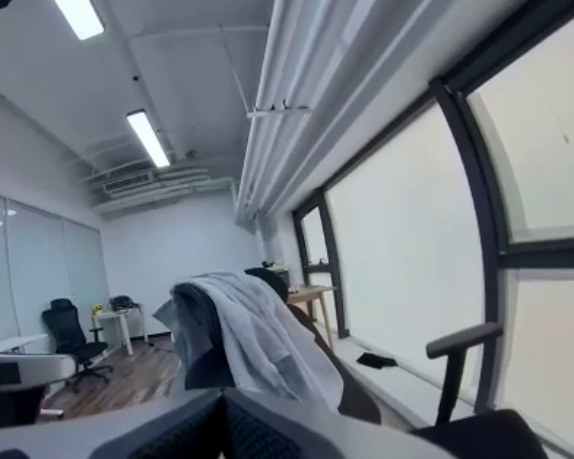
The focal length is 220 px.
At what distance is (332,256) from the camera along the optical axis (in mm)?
2468

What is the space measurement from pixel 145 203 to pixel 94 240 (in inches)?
48.78

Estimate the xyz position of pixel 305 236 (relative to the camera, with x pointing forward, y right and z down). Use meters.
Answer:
(3.304, 0.276, 0.092)

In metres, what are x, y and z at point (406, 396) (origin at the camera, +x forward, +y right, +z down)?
(1.134, 0.832, 0.977)

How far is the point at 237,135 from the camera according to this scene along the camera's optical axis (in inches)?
142.54

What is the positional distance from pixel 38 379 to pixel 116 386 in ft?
8.60

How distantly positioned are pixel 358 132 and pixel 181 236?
3453 mm

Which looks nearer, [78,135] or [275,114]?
[275,114]

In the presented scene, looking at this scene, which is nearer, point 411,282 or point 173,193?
point 411,282

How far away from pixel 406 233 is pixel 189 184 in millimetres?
3439

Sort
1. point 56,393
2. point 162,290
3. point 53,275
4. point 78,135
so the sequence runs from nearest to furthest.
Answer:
point 56,393 → point 53,275 → point 78,135 → point 162,290

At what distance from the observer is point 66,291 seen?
1981mm

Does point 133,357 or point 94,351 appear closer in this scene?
point 94,351

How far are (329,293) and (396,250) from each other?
124.1 cm

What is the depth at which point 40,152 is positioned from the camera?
1.87 m

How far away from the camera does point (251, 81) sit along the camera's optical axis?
2586 millimetres

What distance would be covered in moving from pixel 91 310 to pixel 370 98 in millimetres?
4236

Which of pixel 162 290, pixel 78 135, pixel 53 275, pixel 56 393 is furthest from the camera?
pixel 162 290

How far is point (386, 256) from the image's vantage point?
1785mm

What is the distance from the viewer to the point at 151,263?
3.56 m

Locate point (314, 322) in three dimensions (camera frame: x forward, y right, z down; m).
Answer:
(3.150, 0.458, 1.346)

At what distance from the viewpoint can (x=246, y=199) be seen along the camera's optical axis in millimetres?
3123

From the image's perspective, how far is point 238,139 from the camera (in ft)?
12.27
